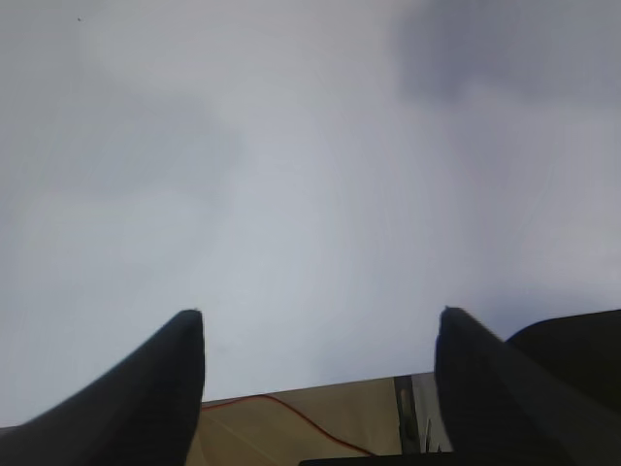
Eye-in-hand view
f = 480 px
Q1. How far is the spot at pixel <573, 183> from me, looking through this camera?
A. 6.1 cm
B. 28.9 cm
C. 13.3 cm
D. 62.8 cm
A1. B

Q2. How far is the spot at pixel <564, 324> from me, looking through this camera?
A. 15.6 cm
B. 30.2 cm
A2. B

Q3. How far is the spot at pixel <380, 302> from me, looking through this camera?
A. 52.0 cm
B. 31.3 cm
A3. B

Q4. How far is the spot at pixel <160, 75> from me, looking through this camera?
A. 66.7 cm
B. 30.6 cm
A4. B

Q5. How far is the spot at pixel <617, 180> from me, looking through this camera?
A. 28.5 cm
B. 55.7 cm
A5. A

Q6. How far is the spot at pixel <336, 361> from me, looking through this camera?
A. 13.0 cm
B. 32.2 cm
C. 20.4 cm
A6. B

